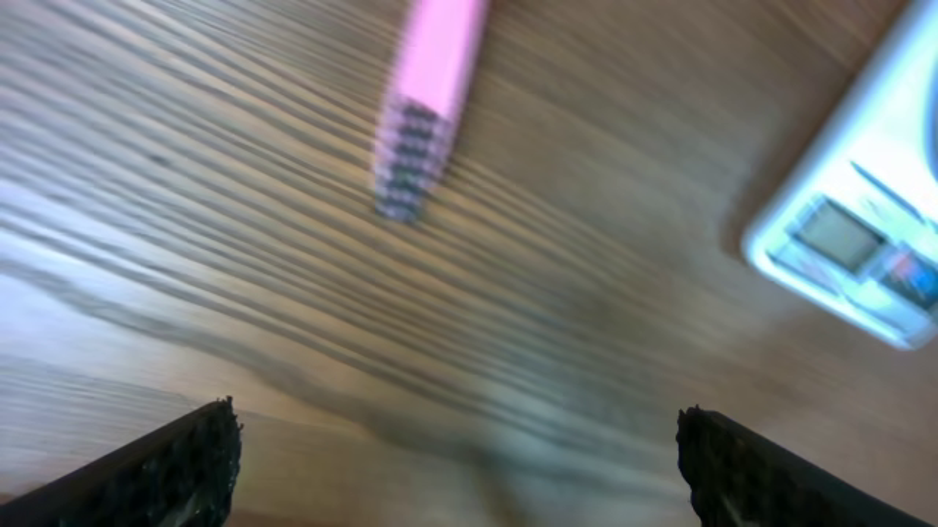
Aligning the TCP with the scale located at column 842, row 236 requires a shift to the right.
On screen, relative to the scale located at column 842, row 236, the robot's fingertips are lower.
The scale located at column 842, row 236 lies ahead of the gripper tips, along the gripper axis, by 5.9 inches.
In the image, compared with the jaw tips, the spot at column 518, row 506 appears lower.
